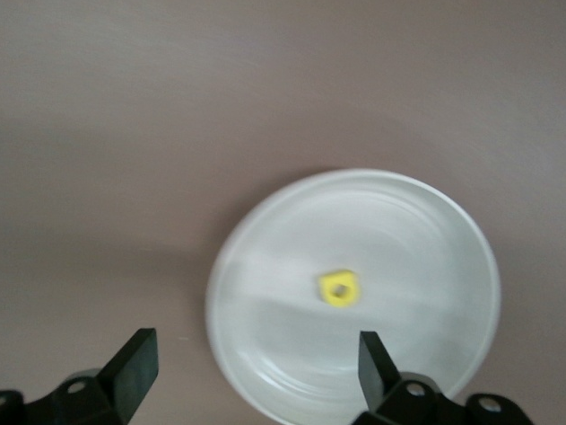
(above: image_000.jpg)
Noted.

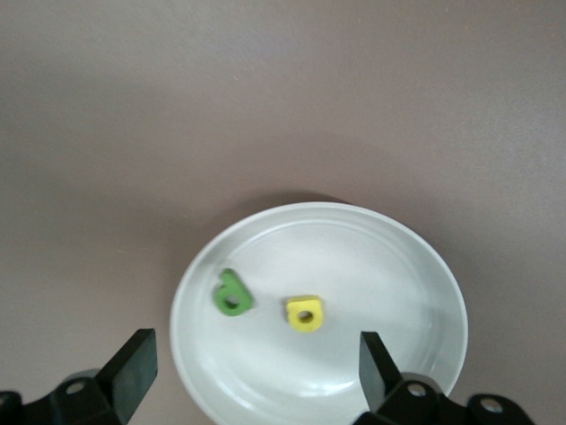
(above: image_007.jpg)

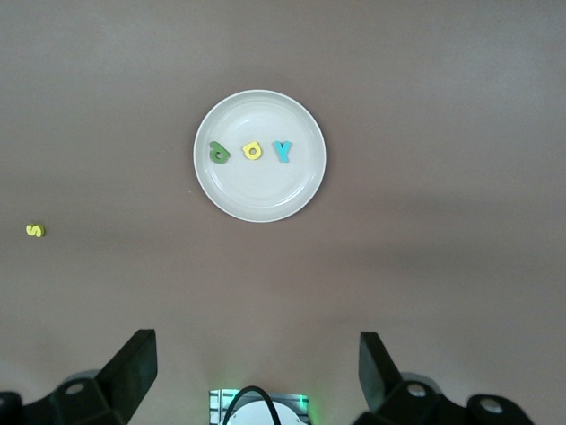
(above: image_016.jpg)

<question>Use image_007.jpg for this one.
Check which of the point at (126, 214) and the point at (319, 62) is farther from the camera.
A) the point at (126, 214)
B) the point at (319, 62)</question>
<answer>A</answer>
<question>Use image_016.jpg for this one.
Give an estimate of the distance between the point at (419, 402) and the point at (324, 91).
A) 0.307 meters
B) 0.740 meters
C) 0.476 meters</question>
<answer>C</answer>
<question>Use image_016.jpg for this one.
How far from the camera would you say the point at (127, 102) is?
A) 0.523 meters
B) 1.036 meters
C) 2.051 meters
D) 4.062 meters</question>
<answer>A</answer>
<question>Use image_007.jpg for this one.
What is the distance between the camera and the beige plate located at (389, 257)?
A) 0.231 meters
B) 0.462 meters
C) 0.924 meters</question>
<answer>A</answer>
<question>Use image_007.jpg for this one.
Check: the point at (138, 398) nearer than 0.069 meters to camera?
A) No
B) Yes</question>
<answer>A</answer>
